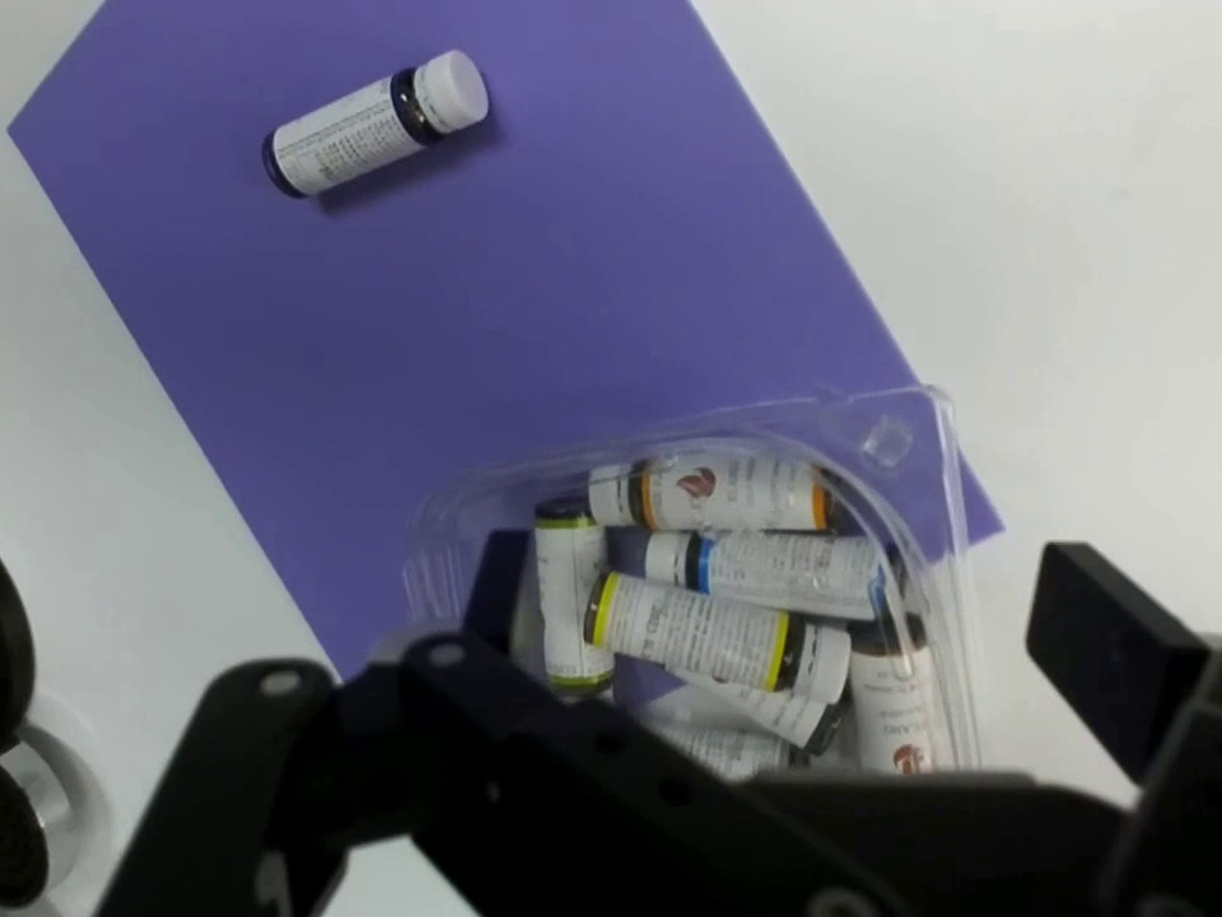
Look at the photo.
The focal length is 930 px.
Q1. I need the length of the white-capped vial at x=397, y=116.
(a) 0.034 m
(b) 0.128 m
(c) 0.082 m
(d) 0.052 m
A1. (c) 0.082 m

Q2. From the camera, how far is the white-capped vial at x=397, y=116?
(a) 0.913 m
(b) 0.295 m
(c) 0.519 m
A2. (b) 0.295 m

